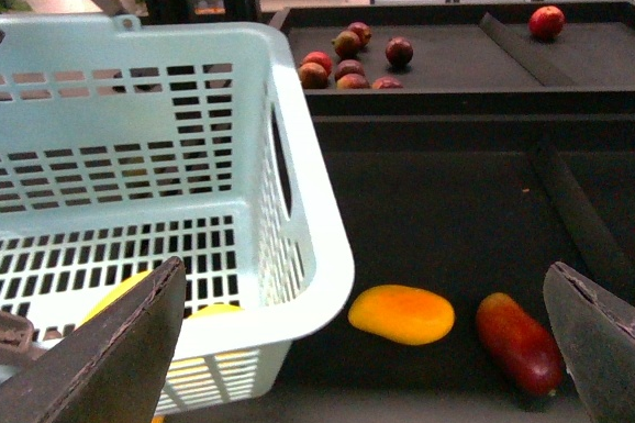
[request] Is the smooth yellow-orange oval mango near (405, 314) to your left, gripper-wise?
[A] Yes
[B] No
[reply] [B]
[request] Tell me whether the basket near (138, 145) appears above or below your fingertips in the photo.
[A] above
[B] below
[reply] [A]
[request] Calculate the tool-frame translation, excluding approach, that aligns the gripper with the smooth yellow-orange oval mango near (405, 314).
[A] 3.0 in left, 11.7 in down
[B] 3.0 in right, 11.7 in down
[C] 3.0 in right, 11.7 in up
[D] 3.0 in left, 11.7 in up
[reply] [B]
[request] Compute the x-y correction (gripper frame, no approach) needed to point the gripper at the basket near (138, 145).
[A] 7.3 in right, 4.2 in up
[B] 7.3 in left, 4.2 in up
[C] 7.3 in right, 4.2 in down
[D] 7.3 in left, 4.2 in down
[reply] [D]
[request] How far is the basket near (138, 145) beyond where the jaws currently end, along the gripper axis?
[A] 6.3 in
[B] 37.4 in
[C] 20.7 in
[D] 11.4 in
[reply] [D]
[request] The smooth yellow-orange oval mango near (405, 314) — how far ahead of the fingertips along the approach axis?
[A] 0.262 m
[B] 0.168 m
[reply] [A]
